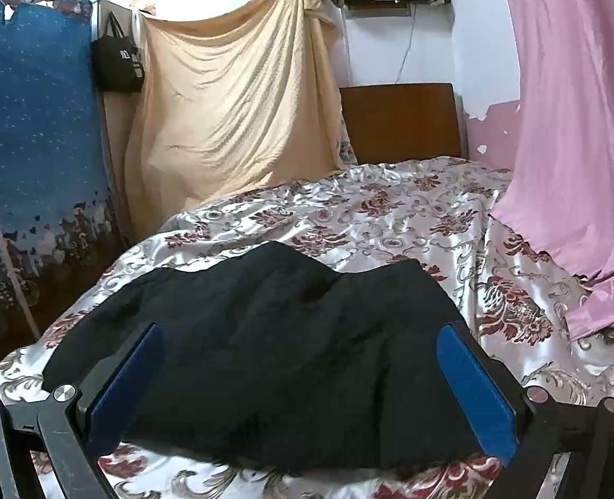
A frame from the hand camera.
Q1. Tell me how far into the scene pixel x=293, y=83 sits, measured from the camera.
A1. It's roughly 1.55 m from the lens.

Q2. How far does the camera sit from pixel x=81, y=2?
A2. Its depth is about 0.94 m.

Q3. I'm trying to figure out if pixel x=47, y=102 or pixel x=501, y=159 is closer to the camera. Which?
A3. Pixel x=47, y=102 sits closer.

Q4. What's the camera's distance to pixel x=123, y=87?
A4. Maybe 1.32 m.

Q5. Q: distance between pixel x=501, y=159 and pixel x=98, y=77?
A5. About 2.03 m.

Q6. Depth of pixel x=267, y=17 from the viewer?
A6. About 1.55 m from the camera.

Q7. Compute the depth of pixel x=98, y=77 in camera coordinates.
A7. Close to 1.15 m.

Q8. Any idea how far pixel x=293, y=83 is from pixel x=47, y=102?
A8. roughly 1.22 m

